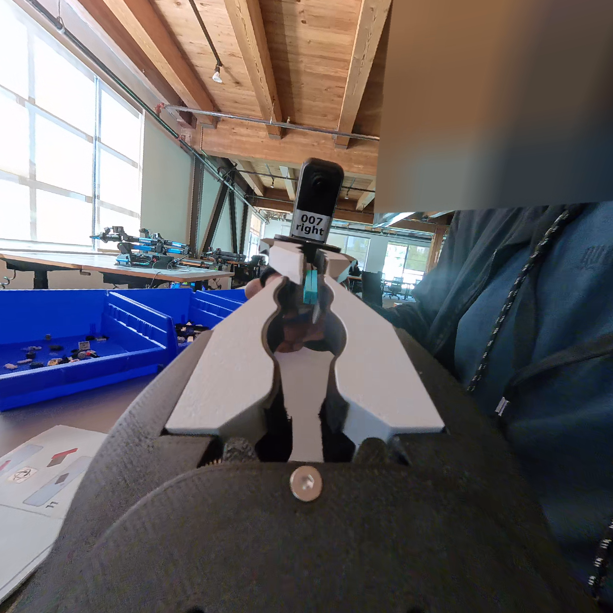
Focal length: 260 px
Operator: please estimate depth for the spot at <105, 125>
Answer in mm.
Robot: Approx. 3284 millimeters.
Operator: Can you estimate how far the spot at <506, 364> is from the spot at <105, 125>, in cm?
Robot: Approx. 468.4 centimeters.
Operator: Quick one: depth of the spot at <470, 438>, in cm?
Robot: Approx. 6.2 centimeters.
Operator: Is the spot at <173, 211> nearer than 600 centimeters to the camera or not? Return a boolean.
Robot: True
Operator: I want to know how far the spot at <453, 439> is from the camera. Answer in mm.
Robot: Approx. 62 millimeters.
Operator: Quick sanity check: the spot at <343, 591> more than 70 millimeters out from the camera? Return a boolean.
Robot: False
